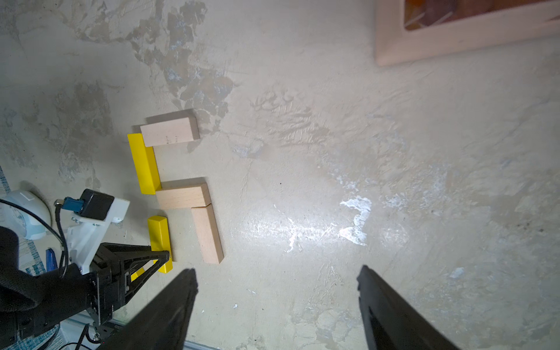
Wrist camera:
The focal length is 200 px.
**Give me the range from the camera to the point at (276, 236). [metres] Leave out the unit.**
0.278

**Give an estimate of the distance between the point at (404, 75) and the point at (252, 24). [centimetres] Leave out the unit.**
17.2

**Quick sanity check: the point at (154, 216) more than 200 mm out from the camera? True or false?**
true

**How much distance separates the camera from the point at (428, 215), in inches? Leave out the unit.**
8.5

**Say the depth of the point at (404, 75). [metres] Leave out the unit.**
0.195

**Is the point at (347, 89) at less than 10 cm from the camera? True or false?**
false

